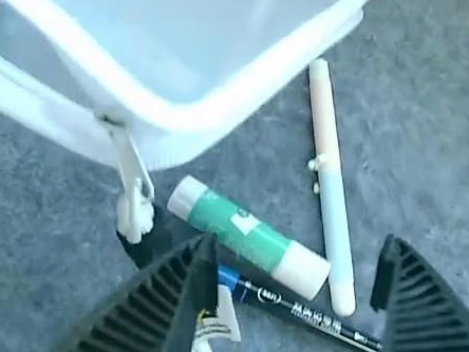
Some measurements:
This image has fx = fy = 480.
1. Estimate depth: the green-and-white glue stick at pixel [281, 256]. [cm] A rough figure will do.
21 centimetres
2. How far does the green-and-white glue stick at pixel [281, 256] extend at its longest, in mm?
80 millimetres
